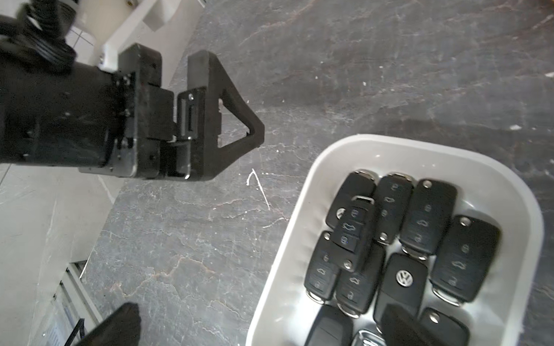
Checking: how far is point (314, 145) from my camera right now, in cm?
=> approximately 33.8 centimetres
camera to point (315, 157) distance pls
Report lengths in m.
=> approximately 0.331 metres
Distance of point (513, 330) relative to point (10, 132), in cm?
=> approximately 28.1 centimetres
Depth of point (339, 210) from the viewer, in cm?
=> approximately 27.5 centimetres
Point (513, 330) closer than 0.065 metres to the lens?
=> no
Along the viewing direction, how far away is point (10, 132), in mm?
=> approximately 104 millimetres
